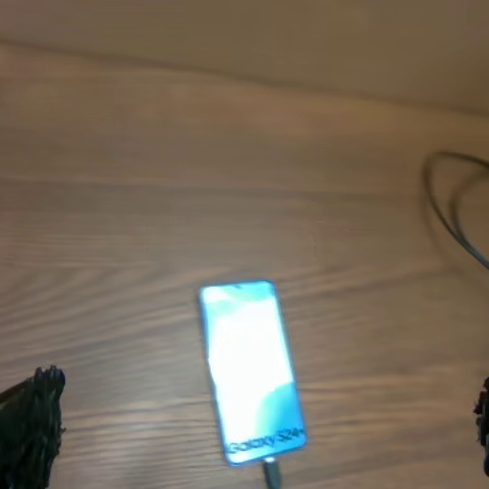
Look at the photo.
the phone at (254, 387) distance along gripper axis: 0.227 metres
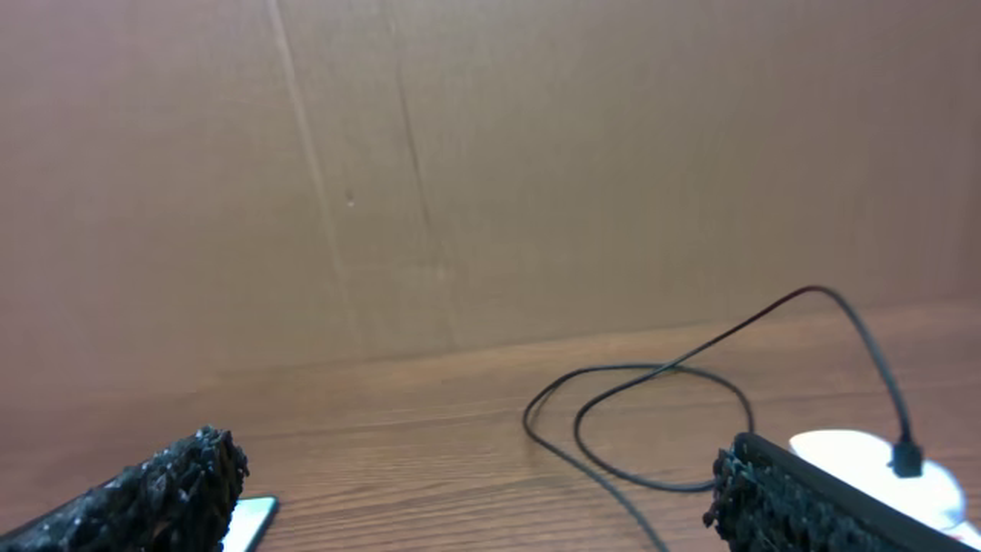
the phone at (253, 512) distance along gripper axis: 0.235 metres
